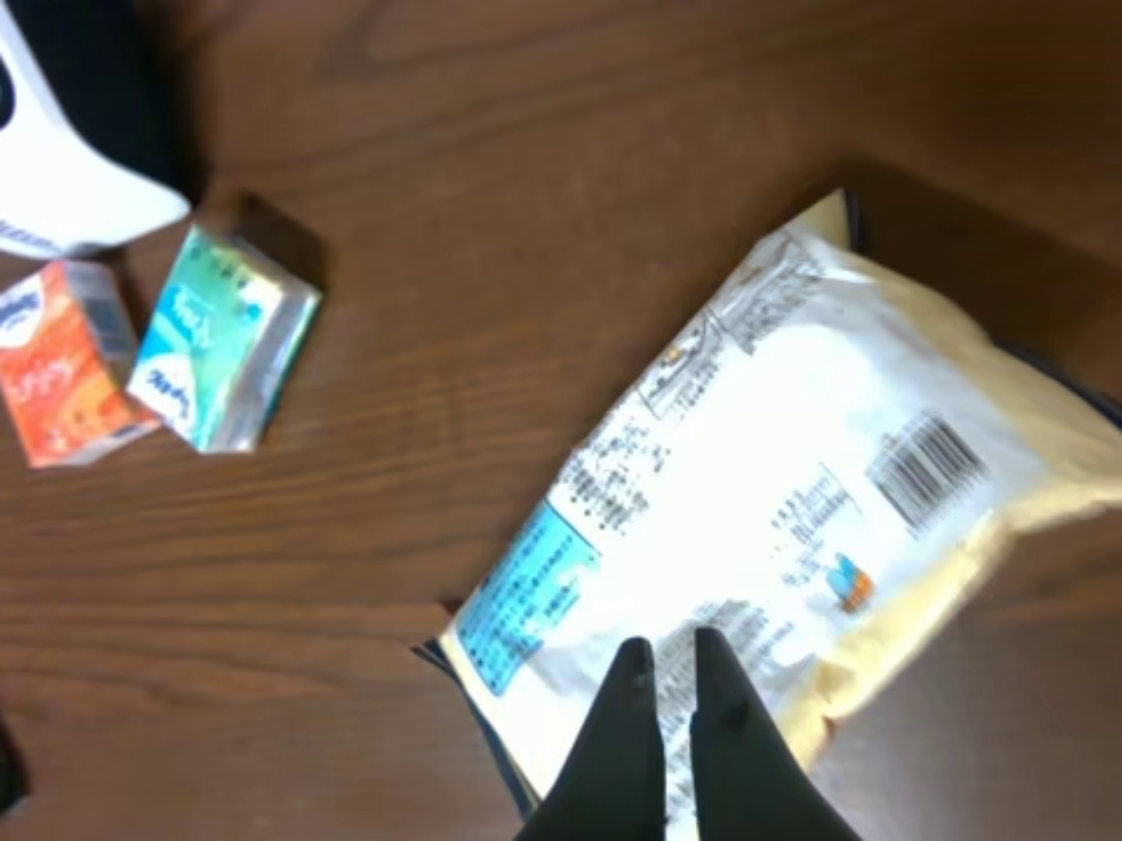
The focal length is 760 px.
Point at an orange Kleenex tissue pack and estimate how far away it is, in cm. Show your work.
Pixel: (52, 325)
Endpoints: (35, 277), (103, 454)
Span in pixels = sqrt((103 - 35)^2 + (454 - 277)^2) = 190 px
True span ≈ 7.6 cm
Depth = focal length * true span / span in pixels = 760 * 7.6 / 190 = 30.4 cm
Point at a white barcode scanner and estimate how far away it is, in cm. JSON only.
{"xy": [45, 178], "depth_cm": 27.1}
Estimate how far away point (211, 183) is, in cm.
31.3
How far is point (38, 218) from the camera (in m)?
0.293
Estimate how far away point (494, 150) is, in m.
0.278
